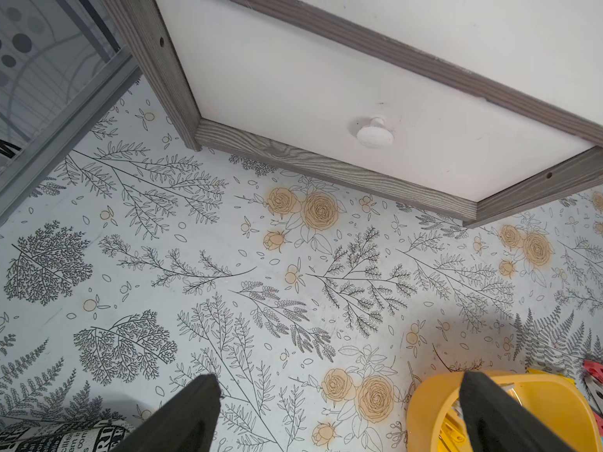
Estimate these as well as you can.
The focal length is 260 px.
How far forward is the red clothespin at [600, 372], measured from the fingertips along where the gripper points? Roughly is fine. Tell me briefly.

About 14 cm.

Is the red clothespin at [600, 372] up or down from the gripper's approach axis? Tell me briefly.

Move the gripper down.

